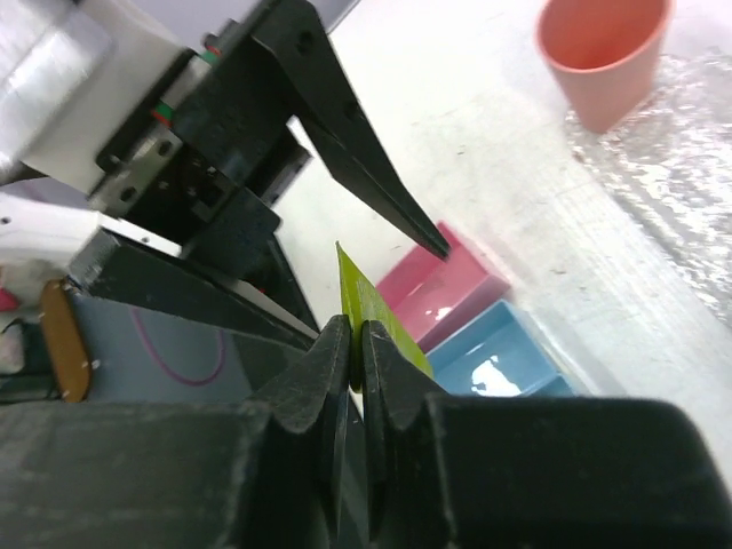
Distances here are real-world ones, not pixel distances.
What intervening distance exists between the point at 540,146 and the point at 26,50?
44.6cm

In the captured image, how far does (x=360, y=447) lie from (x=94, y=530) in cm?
51.6

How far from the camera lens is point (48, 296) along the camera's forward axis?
36.46 inches

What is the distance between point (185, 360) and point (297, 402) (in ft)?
2.25

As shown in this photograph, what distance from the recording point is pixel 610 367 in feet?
1.29

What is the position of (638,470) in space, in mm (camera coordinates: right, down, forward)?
(19, 13, 30)

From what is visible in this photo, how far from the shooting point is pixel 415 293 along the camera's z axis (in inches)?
19.81

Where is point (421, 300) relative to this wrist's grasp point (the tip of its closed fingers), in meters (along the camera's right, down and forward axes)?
(0.067, 0.011, 0.349)

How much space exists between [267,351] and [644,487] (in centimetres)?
60.7

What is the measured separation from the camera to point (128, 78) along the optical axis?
138mm

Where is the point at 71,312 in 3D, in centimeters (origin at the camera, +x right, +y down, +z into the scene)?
(-57.6, 7.9, 87.9)

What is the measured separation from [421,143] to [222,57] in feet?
1.36

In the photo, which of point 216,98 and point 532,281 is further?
point 532,281

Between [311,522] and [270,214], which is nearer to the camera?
[311,522]

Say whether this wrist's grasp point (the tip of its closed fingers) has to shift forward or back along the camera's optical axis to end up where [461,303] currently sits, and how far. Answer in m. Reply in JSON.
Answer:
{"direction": "forward", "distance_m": 0.256}

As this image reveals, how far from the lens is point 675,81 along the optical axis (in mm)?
400

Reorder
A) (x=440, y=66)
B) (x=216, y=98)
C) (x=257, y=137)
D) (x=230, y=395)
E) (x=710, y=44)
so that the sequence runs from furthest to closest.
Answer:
(x=230, y=395) → (x=440, y=66) → (x=710, y=44) → (x=257, y=137) → (x=216, y=98)

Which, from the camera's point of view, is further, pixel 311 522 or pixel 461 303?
pixel 461 303

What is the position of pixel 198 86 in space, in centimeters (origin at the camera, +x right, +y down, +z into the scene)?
(-5.4, -6.1, 14.5)

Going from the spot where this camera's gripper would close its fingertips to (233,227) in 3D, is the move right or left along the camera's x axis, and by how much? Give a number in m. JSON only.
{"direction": "left", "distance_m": 0.054}

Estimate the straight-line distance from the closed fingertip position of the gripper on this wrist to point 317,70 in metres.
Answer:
0.09

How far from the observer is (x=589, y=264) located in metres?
0.41

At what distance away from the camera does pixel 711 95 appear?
1.259 feet

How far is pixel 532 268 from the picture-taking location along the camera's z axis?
44.3 cm

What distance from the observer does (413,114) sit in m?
0.55

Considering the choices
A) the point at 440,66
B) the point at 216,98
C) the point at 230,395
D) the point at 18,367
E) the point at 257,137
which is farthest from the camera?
the point at 18,367

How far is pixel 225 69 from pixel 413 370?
0.12 meters
